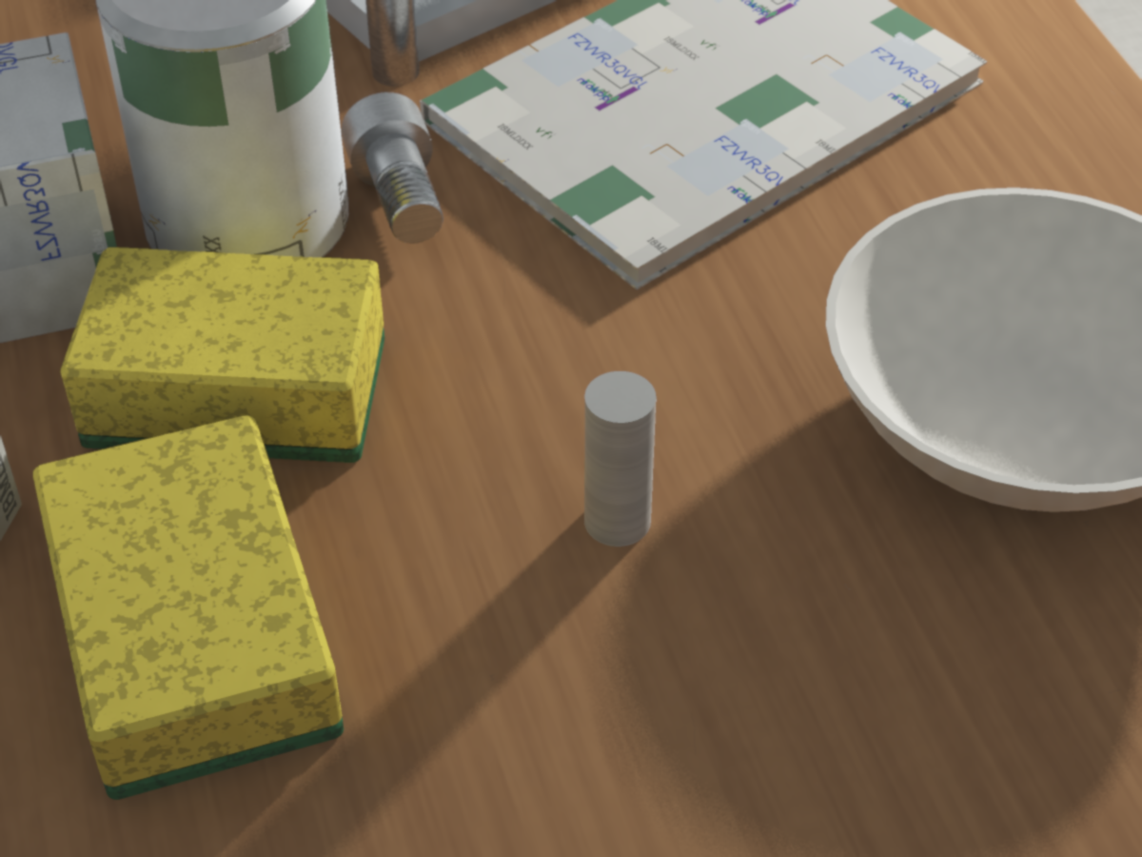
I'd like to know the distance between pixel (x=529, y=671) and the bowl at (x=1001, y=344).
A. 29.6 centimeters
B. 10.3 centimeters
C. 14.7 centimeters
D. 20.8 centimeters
D. 20.8 centimeters
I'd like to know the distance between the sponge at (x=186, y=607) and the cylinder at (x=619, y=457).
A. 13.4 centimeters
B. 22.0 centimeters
A. 13.4 centimeters
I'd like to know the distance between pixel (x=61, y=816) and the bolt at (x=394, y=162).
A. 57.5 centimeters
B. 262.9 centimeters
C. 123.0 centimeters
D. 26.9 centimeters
D. 26.9 centimeters
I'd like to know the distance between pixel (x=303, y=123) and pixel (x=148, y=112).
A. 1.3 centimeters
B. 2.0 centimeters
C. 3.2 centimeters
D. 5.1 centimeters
D. 5.1 centimeters
